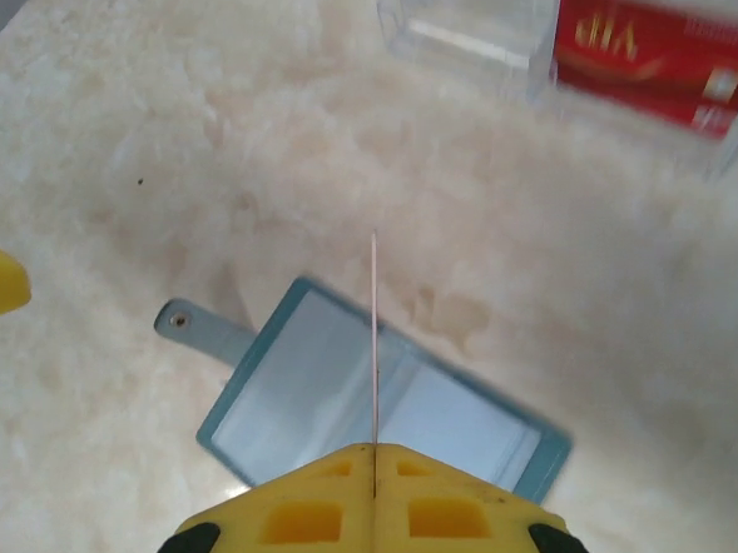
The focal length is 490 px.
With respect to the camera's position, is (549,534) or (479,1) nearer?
(549,534)

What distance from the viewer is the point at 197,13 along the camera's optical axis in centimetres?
38.0

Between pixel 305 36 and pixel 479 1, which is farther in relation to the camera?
pixel 305 36

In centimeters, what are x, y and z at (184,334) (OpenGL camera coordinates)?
(-9.5, -3.0, -25.4)

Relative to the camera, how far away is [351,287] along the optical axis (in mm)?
263

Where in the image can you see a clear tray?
(474, 35)

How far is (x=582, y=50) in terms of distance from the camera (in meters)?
0.232

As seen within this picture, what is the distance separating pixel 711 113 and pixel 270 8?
0.948ft

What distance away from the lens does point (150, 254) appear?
1.037 ft

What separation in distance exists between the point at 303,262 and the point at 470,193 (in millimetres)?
98

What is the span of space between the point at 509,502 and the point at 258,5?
384 mm

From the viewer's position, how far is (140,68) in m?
0.381

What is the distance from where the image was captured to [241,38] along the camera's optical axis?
355 millimetres

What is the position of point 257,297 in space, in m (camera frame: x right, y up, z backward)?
(-0.063, -0.012, -0.280)

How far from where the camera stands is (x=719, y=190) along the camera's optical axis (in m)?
0.219

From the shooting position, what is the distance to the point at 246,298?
28.2cm

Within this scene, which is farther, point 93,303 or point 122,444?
point 93,303

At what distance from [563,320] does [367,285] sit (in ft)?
0.321
